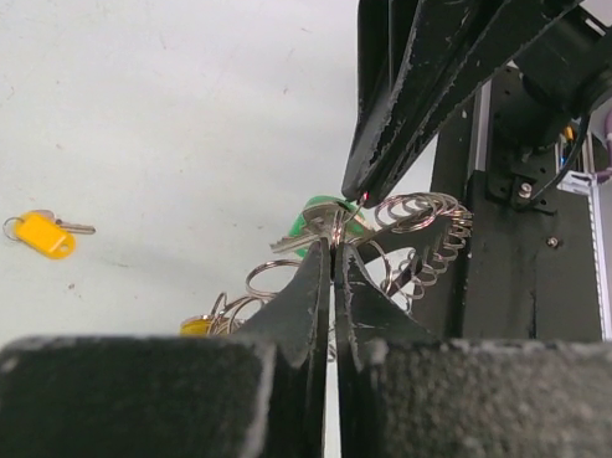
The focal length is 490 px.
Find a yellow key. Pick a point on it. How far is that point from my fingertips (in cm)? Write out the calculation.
Where the fingertips would meet: at (332, 251), depth: about 14.9 cm
Yellow key: at (34, 227), depth: about 36.1 cm
Forward = object depth - fingertip depth = 36.1 - 14.9 = 21.2 cm
Right of the fingertips: about -22.6 cm
Down from the fingertips: about 0.8 cm
Distance = sqrt(forward^2 + right^2 + down^2) = sqrt(21.2^2 + (-22.6)^2 + 0.8^2) = 31.0 cm
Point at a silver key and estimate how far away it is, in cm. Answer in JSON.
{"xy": [83, 230], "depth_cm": 37.3}
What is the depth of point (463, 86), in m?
0.137
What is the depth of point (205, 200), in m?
0.409
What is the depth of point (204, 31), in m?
0.531
